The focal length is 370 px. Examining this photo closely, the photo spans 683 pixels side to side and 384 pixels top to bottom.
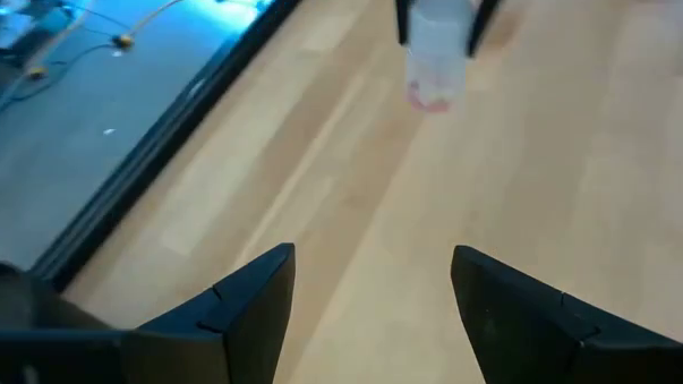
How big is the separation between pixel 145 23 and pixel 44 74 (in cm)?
74.7

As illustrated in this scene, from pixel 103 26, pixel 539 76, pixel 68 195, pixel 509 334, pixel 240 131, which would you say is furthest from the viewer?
pixel 103 26

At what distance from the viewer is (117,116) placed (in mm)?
2005

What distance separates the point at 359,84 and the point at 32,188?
7.054ft

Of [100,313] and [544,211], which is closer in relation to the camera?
[544,211]

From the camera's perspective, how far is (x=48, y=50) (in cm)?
258.7

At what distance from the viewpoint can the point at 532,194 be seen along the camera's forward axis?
11.46 inches

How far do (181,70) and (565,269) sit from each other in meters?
2.244

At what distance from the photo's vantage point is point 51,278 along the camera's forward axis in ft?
1.121

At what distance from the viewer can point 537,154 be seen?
0.308 meters

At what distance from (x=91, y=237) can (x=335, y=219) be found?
0.248 m

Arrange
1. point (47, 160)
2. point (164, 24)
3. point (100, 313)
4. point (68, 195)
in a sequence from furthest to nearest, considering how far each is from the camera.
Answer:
point (164, 24) → point (47, 160) → point (68, 195) → point (100, 313)

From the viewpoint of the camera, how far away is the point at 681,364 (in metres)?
0.040

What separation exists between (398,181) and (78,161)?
6.880ft

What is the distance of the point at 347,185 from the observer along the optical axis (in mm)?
336

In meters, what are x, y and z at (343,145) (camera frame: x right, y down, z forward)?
(0.002, -0.045, 0.361)

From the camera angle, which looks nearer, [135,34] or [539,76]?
[539,76]

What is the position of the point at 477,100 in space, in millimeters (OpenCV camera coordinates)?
(131, -88, 353)

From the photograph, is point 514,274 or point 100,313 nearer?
point 514,274

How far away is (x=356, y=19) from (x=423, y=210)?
286 mm

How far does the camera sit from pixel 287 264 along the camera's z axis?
0.092 m

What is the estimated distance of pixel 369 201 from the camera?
32.2 cm

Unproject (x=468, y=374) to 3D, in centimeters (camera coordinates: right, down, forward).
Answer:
(8.3, 12.0, 23.6)
